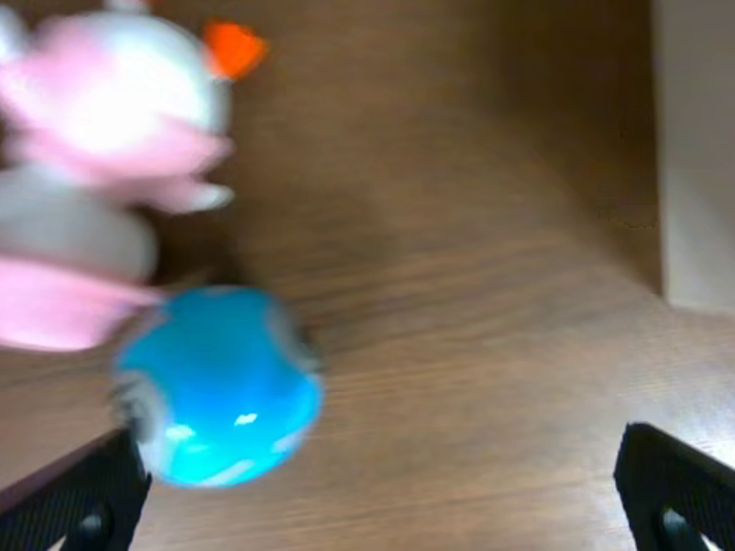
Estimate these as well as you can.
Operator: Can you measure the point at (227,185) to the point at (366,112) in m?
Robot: Around 0.058 m
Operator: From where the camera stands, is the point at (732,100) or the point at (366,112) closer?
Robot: The point at (732,100)
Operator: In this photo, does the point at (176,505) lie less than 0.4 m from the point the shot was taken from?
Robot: Yes
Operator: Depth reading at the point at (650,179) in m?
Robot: Around 0.187 m
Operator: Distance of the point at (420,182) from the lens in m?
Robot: Around 0.186 m
